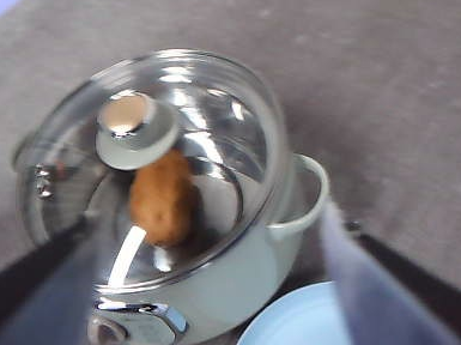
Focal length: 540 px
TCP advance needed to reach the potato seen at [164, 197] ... 303 millimeters
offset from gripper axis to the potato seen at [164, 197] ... left 45 millimeters, then down 160 millimeters
